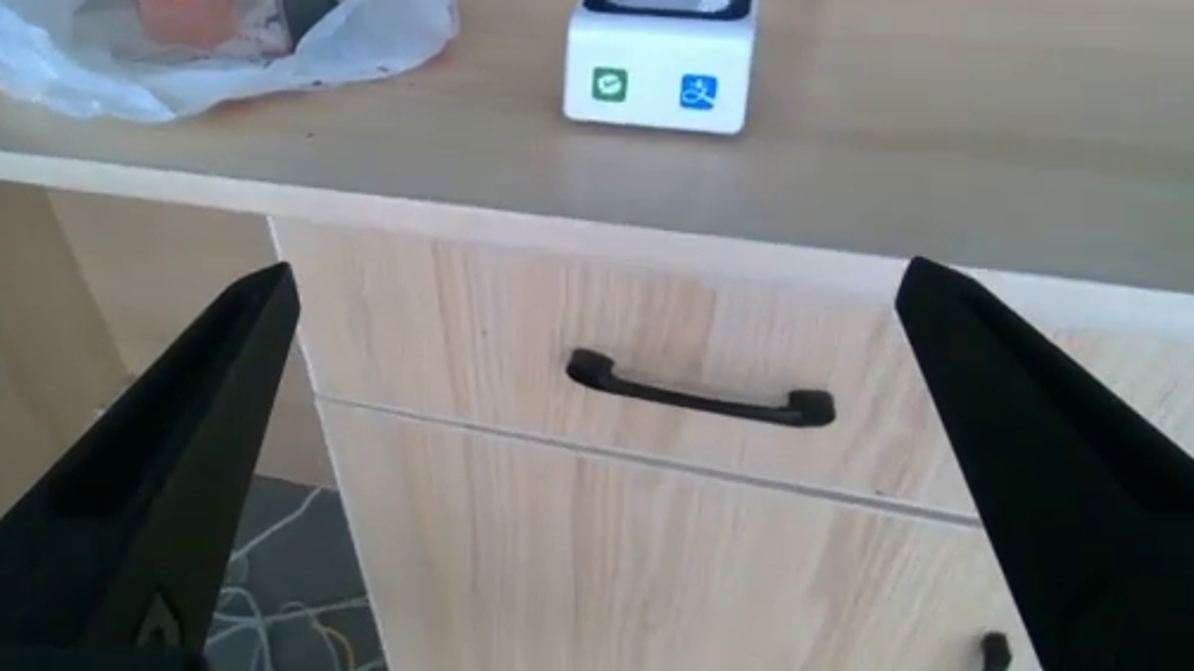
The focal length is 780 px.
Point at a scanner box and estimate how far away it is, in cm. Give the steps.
Location: (667, 44)
Endpoints: (570, 27), (754, 45)
Size in the image = √((754 - 570)² + (45 - 27)²) = 185 px
Real size ≈ 9.2 cm
Distance = focal length · real size / size in the image = 780 · 9.2 / 185 = 38.8 cm
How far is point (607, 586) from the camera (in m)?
0.546
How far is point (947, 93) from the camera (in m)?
0.455
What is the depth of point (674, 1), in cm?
40.4
